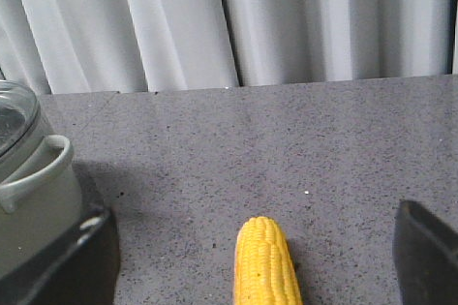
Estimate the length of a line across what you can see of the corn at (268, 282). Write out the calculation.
True span ≈ 4.5 cm
Opposite edges: (234, 282), (296, 282)
Apparent span = 296 − 234 = 62 px
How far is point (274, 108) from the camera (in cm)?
64.3
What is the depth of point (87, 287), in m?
0.095
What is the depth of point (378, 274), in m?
0.379
